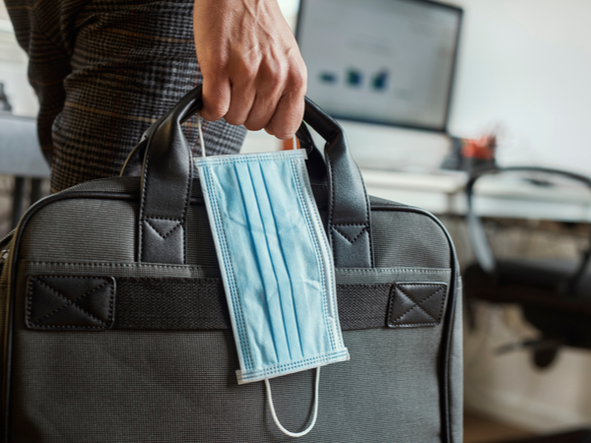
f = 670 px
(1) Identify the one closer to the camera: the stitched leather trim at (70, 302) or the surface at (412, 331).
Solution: stitched leather trim at (70, 302)
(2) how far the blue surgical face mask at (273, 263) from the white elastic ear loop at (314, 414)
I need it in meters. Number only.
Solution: 0.129
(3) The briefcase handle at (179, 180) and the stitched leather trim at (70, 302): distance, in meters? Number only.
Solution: 0.123
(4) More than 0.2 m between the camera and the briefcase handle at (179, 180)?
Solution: Yes.
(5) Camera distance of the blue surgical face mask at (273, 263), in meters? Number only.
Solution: 0.552
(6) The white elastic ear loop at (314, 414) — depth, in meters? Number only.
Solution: 0.551
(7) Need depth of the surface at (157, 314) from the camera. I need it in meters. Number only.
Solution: 0.511
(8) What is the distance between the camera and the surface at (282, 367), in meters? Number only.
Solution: 0.540
